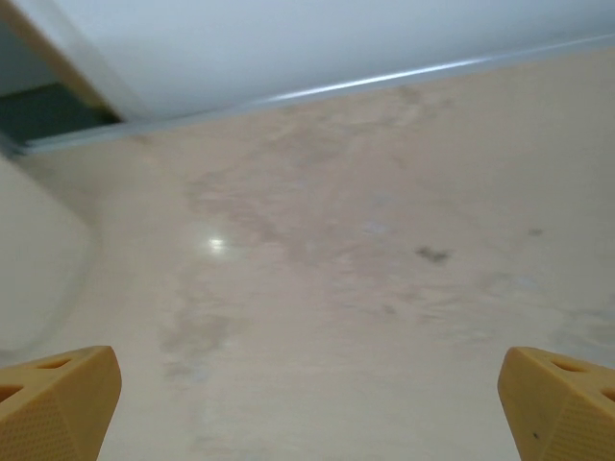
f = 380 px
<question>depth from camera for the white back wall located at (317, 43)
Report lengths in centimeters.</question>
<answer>59.6</answer>
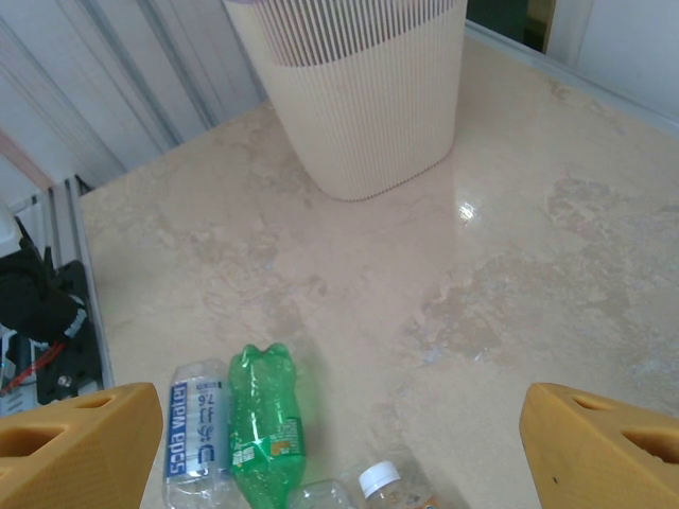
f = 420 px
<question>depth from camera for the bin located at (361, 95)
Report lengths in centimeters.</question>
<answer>42.1</answer>
